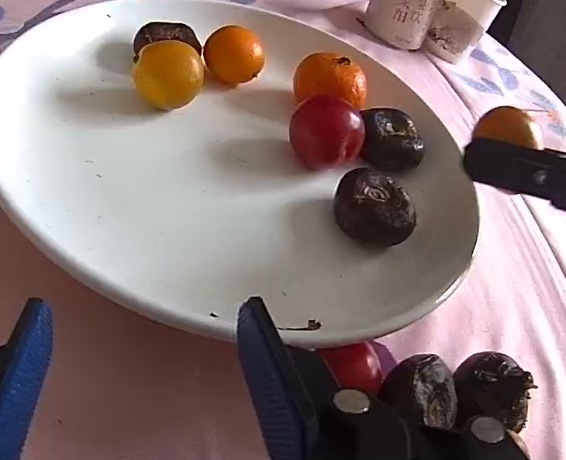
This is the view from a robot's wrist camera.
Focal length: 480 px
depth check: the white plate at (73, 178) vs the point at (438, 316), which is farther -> point at (438, 316)
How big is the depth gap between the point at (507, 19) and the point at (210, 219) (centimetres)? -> 117.5
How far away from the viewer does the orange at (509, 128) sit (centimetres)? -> 20.1
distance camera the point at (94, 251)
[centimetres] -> 16.9
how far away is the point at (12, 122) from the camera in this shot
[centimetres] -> 18.4
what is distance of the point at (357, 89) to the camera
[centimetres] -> 26.9
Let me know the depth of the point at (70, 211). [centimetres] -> 18.0
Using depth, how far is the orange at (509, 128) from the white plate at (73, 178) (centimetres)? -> 20.0
